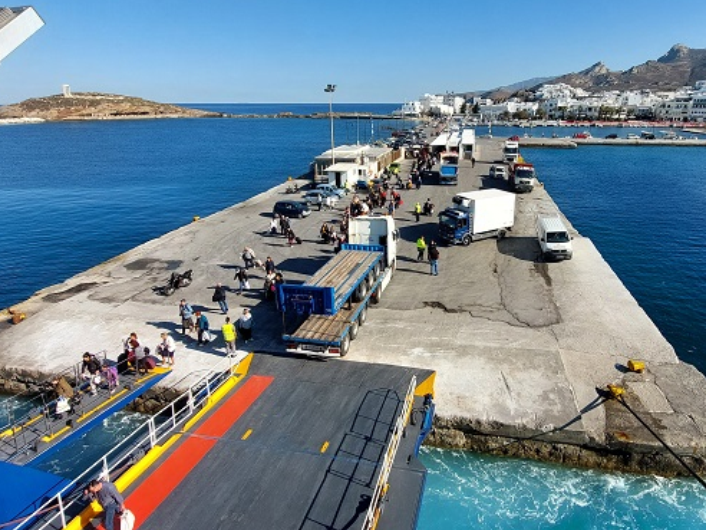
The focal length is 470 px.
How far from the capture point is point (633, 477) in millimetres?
13044

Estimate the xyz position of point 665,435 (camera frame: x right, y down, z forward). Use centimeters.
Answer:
(917, 504, 1289)

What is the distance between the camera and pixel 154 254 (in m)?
29.9

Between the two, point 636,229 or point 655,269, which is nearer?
point 655,269

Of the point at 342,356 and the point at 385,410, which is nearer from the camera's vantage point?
the point at 385,410

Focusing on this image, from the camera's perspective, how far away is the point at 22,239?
42.1 m

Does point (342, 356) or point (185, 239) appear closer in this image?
point (342, 356)

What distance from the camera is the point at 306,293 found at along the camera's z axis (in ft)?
57.2

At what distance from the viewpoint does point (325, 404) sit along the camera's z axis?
1322 cm

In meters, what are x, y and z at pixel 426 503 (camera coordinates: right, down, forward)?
(2.11, 6.58, 13.20)

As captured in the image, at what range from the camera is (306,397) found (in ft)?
44.5

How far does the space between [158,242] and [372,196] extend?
1551cm

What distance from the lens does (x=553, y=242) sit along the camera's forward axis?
25.5 meters

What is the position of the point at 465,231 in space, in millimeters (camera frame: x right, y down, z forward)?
(7237, -2111, 29289)

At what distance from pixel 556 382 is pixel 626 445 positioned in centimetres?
284

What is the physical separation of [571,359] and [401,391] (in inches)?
280

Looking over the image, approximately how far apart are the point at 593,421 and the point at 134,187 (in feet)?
213

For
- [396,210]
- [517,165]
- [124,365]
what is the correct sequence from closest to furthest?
[124,365] < [396,210] < [517,165]

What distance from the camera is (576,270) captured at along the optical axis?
24380 mm

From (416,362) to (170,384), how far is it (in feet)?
27.4

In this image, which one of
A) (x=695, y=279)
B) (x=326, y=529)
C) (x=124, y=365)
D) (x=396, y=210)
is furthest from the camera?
(x=396, y=210)

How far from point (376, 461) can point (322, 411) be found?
250 cm

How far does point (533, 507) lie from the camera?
1260cm
